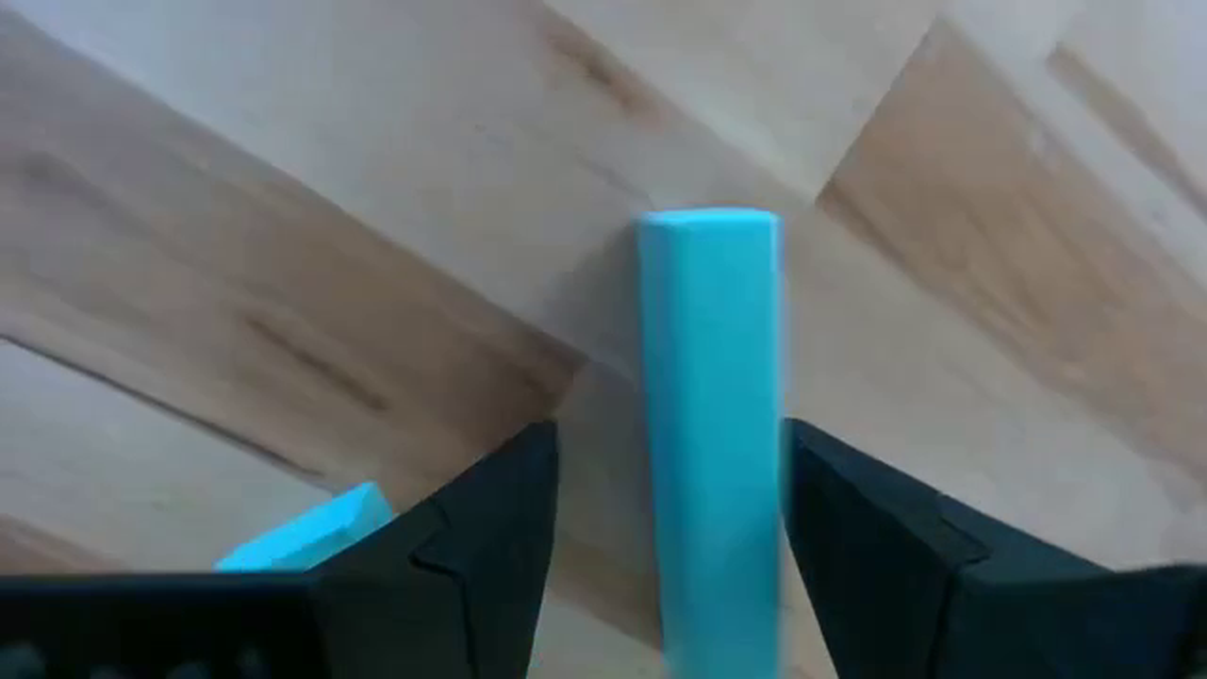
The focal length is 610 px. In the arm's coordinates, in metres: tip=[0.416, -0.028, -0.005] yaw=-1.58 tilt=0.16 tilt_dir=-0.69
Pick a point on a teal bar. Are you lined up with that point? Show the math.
Teal bar: pixel (711, 434)
Where the gripper would land: (673, 444)
Error right in the image ≈ 0.002 m
Error up in the image ≈ 0.008 m
Image right, in the arm's axes = (cos(yaw), sin(yaw)) = (cos(-1.58), sin(-1.58)) = (-0.009, -1.000)
Image up, in the arm's axes = (-sin(yaw), cos(yaw)) = (1.000, -0.009)
Move = error right · image right + error up · image up = 0.002 · (-0.009, -1.000) + 0.008 · (1.000, -0.009) = (0.008, -0.002) m
Goal = tip + move = (0.416, -0.028) + (0.008, -0.002) = (0.424, -0.030) m
Distance to move = √(0.008² + (-0.002)²) = 0.008 m
Lined up (within 0.02 m)? 0.008 < 0.02, so yes
